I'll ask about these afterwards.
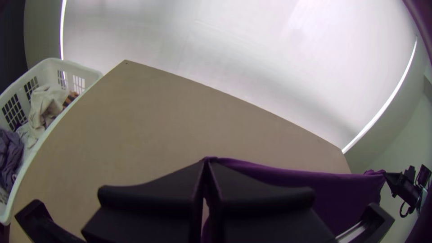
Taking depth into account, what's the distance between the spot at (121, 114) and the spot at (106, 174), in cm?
Around 14.9 cm
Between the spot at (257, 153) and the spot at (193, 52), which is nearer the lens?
The spot at (257, 153)
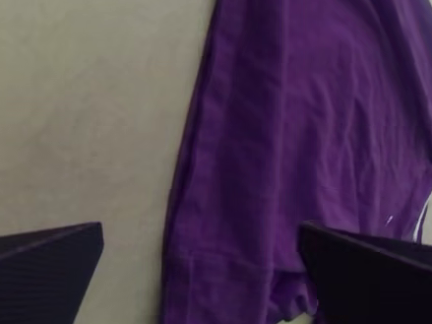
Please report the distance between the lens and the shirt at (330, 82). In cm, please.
Around 26.7 cm
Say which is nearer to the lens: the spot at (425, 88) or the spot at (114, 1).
The spot at (114, 1)
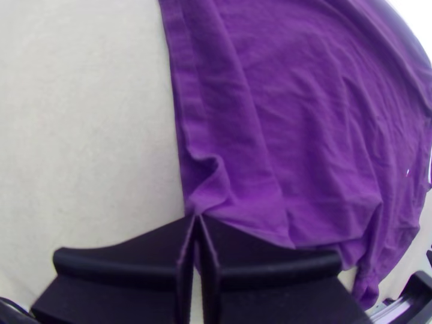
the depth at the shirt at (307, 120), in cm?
Around 16.3 cm
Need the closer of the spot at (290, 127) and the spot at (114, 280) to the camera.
The spot at (114, 280)
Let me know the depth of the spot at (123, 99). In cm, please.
Around 13.5 cm
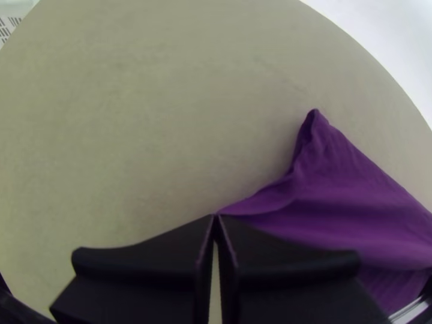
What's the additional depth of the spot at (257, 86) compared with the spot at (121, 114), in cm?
Around 2.3 cm
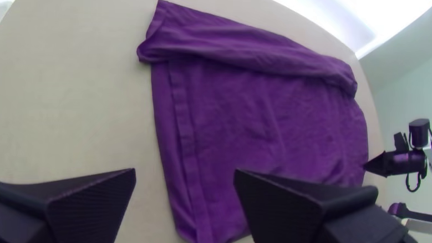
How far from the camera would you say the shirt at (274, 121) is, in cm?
Around 29.2 cm
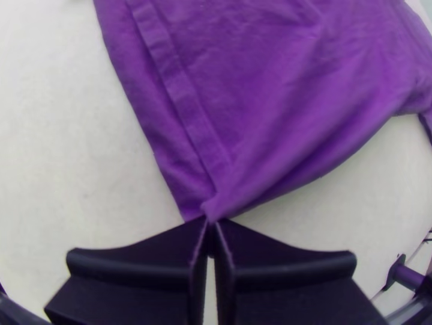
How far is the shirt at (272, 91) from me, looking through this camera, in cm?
Around 13.9 cm
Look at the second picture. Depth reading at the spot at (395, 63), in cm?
Around 33.5 cm
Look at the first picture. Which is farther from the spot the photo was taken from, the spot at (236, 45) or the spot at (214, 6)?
The spot at (236, 45)
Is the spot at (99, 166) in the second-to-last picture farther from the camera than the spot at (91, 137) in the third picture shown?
Yes
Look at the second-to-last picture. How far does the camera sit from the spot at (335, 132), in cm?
Around 37.2 cm
